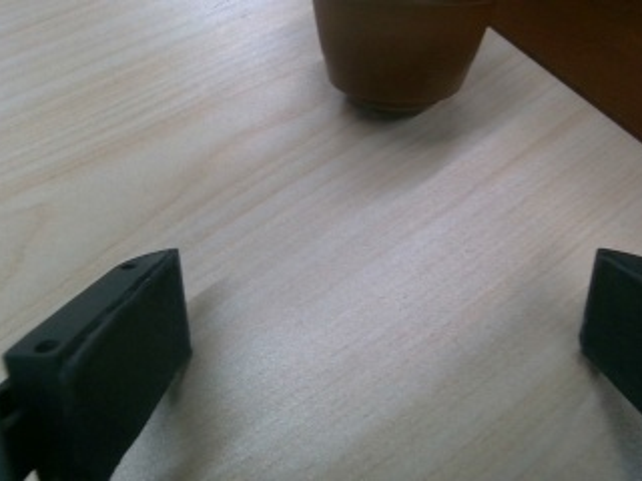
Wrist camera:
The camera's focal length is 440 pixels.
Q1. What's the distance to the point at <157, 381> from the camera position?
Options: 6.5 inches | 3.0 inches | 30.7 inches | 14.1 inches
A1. 3.0 inches

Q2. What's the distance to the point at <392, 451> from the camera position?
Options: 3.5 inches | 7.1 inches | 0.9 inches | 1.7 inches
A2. 3.5 inches

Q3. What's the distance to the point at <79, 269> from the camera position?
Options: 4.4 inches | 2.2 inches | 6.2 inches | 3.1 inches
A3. 4.4 inches

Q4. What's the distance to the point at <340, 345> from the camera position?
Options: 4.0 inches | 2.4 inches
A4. 4.0 inches

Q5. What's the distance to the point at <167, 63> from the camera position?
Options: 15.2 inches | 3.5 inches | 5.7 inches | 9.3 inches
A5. 5.7 inches

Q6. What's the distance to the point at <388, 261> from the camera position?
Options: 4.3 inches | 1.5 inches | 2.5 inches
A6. 4.3 inches

